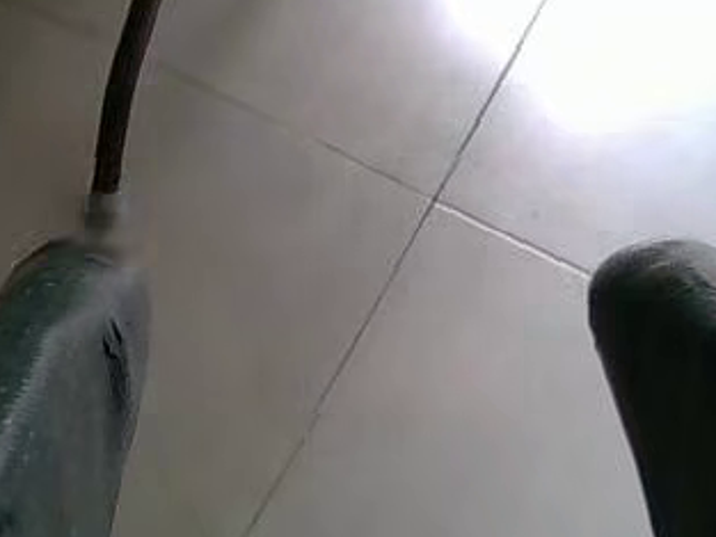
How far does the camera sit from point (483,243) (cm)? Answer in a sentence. The camera sees point (483,243) at a depth of 73.7 centimeters.
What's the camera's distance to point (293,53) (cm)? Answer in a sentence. The estimated depth of point (293,53) from the camera is 80.1 centimeters.
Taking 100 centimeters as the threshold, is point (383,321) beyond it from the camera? no
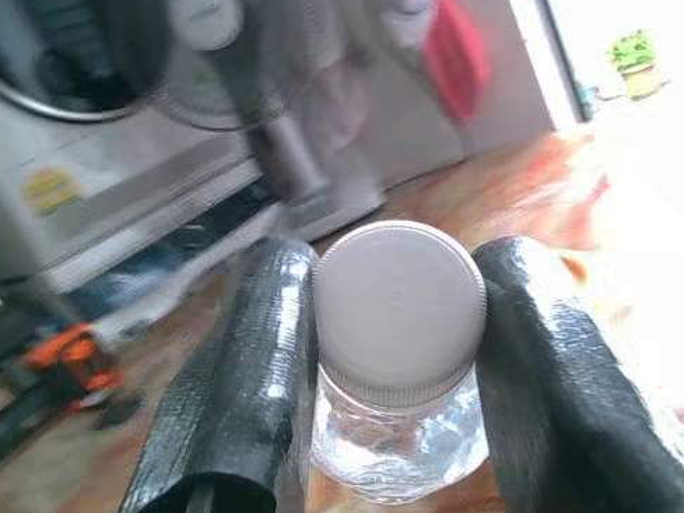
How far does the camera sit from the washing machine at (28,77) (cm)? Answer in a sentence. The camera sees the washing machine at (28,77) at a depth of 101.6 centimeters.
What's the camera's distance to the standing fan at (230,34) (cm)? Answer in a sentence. The estimated depth of the standing fan at (230,34) from the camera is 82.1 centimeters.
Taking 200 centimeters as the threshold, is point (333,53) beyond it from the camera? no
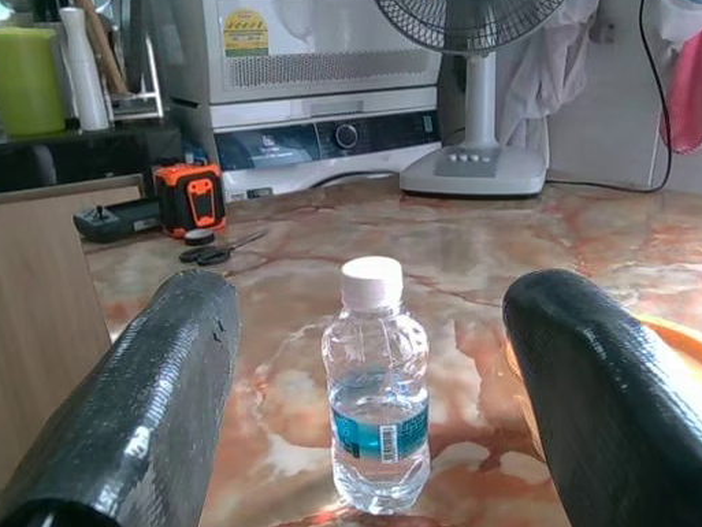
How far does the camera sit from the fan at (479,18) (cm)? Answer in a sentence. The camera sees the fan at (479,18) at a depth of 83.2 centimeters.
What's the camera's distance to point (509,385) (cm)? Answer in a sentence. The estimated depth of point (509,385) from the camera is 39.1 centimeters.
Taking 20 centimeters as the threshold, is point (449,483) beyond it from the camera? yes
